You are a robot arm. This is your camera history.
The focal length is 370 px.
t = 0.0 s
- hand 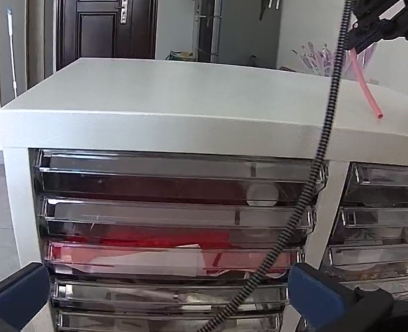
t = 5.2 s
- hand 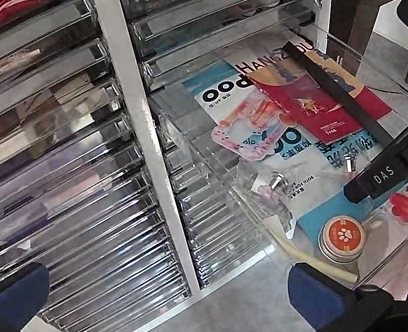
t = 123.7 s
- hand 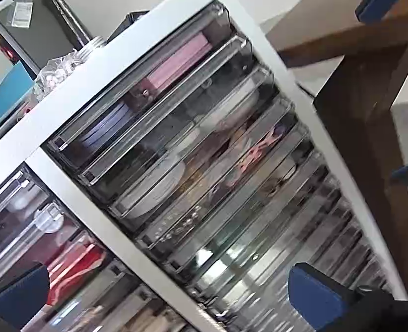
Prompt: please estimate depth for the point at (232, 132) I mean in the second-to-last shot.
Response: 0.352 m

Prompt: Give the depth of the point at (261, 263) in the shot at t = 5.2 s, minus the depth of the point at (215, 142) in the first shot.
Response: 0.576 m

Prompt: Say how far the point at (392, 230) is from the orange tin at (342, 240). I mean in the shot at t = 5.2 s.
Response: 0.058 m

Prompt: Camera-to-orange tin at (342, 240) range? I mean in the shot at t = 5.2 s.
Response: 0.273 m

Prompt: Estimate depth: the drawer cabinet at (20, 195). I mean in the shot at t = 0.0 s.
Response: 0.267 m

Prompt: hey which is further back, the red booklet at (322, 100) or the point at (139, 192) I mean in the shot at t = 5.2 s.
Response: The point at (139, 192)

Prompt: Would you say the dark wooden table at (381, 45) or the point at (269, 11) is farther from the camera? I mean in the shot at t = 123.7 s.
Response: The point at (269, 11)

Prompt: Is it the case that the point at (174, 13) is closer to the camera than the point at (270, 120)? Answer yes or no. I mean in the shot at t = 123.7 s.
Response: Yes

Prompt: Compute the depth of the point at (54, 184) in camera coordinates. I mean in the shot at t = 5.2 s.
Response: 0.359 m

